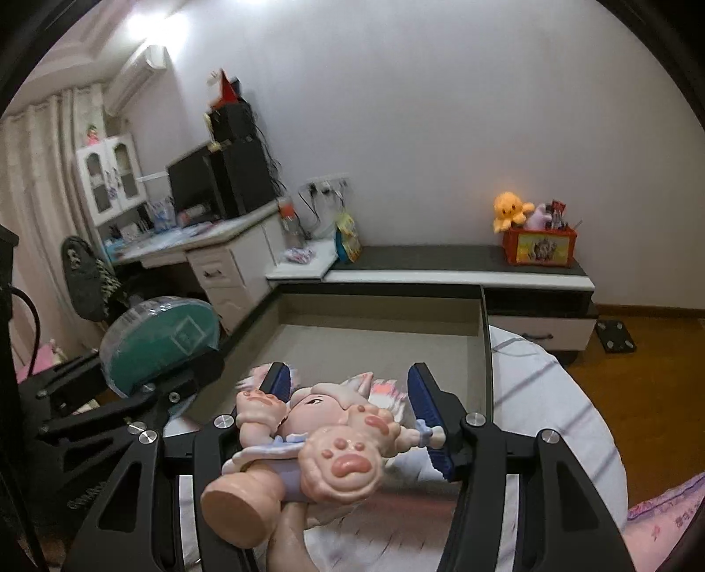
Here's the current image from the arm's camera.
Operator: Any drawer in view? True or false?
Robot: True
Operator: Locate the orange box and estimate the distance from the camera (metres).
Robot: (540, 249), 0.891 metres
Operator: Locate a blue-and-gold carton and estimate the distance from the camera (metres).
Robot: Not in the image
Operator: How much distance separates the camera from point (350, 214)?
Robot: 1.331 metres
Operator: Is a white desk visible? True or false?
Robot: True
